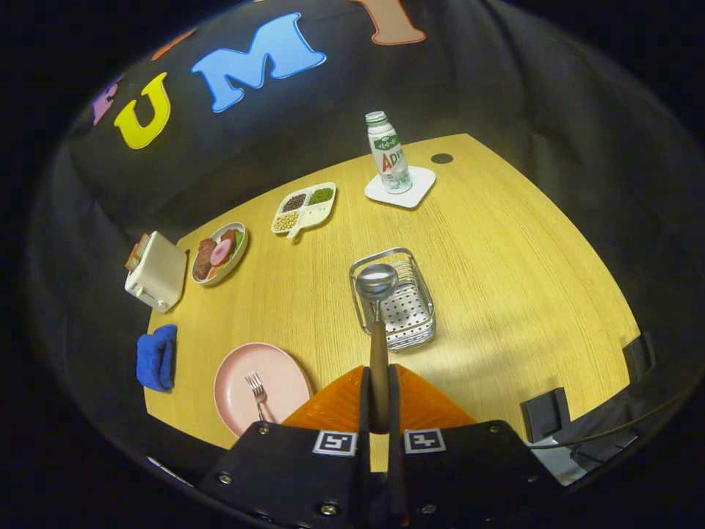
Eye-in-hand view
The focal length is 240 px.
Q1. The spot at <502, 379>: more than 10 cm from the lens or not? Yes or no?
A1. Yes

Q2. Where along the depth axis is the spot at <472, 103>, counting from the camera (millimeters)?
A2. 482

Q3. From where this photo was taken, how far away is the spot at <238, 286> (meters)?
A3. 0.479

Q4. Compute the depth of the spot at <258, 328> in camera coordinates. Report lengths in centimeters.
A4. 38.3

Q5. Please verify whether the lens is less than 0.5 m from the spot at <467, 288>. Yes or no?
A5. Yes

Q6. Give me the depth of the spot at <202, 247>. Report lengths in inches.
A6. 22.9

